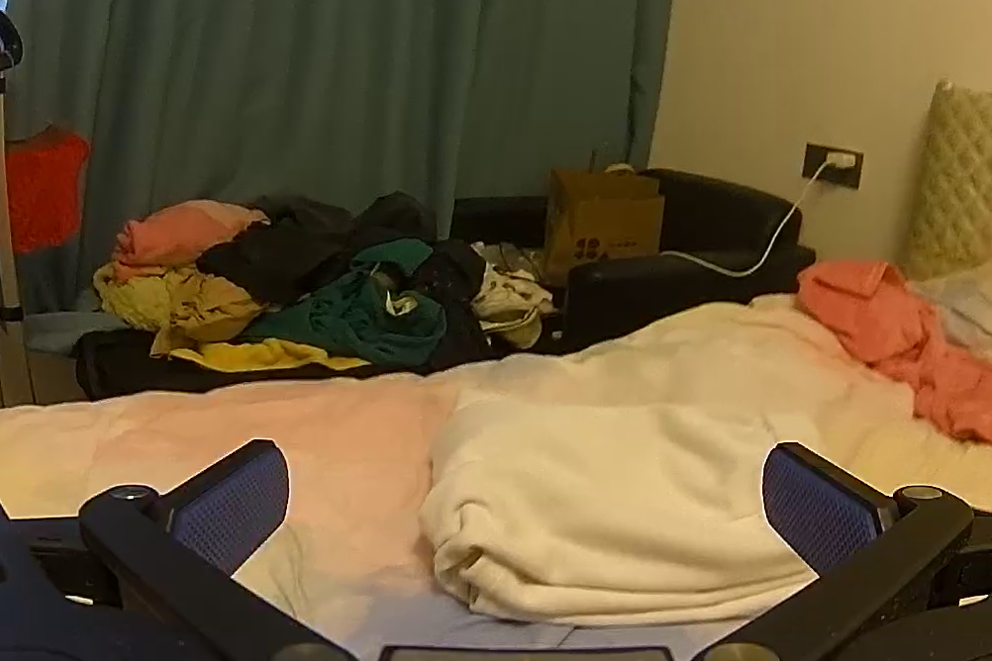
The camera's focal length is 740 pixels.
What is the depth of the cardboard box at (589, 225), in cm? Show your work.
True span ~ 30.8 cm
Opposite edges: (545, 225), (661, 225)
Span in pixels = 661 - 545 = 116 px
Distance from the camera = focal length * true span / span in pixels = 740 * 30.8 / 116 = 196.5 cm
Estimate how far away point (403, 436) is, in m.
0.742
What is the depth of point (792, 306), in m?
1.166
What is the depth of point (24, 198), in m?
1.114
